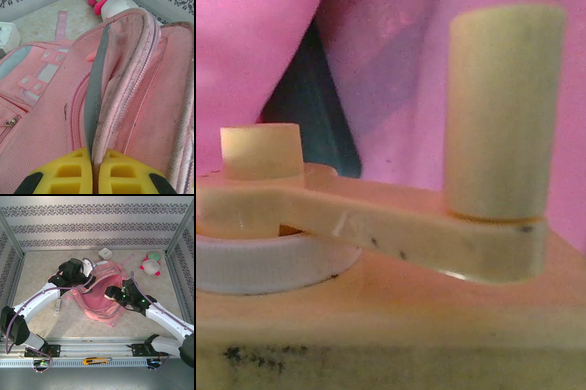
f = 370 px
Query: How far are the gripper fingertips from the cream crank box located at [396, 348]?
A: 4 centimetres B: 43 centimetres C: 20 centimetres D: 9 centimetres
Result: A
